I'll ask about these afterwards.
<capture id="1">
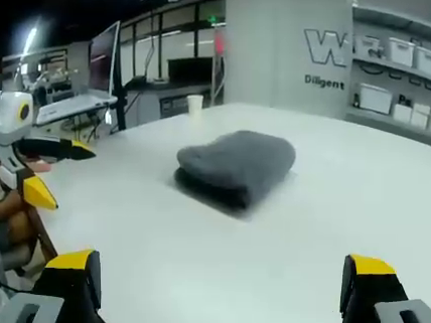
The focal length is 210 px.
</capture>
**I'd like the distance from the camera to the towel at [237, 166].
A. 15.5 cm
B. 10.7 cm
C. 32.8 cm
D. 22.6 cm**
C. 32.8 cm

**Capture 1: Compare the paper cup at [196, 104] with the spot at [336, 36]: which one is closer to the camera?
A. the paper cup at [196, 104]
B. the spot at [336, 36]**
A. the paper cup at [196, 104]

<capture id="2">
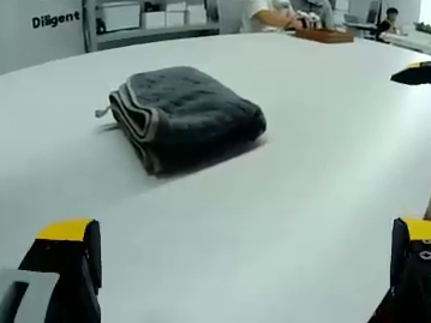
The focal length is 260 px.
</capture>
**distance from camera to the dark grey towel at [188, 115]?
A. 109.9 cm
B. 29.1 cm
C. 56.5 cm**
B. 29.1 cm

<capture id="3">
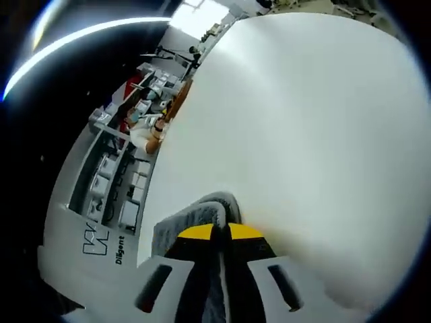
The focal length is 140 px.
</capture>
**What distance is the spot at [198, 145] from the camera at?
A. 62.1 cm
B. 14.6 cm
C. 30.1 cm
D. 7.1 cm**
C. 30.1 cm

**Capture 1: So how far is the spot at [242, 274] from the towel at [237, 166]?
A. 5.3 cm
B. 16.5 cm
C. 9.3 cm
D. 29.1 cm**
B. 16.5 cm

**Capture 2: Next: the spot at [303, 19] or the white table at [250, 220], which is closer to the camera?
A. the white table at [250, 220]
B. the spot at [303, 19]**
A. the white table at [250, 220]

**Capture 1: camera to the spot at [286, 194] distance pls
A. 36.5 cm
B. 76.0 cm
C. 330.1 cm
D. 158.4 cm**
A. 36.5 cm

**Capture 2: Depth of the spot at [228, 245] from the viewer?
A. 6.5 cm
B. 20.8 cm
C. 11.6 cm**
B. 20.8 cm

